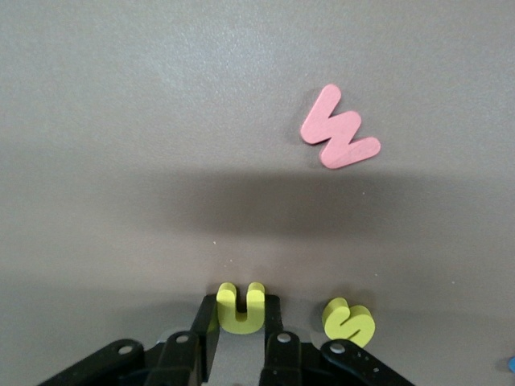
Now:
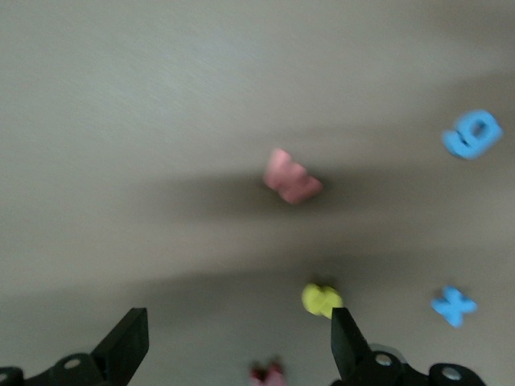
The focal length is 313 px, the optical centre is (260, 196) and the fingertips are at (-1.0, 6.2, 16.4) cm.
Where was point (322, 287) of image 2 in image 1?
[353, 307]
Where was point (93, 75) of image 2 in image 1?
out of view
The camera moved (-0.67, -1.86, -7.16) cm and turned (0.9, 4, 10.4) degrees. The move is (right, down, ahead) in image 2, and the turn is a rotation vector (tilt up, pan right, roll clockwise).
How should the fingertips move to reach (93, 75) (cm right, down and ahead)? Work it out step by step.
Same point in image 1: out of view, so can't triangulate
Estimated depth ≈ 18.7 cm
Right of the camera = (x − centre x) × depth ÷ focal length = (93 − 260) × 18.7 ÷ 313 = -10.0 cm
Down from the camera = (y − centre y) × depth ÷ focal length = (75 − 196) × 18.7 ÷ 313 = -7.2 cm
From the fingertips = (right, down, depth) − fingertips = (-10.0, -7.2, 18.7) − (-1.0, 6.2, 16.4) = (-9.0, -13.4, 2.3) cm
If I closed now, would that point be between the fingertips? no
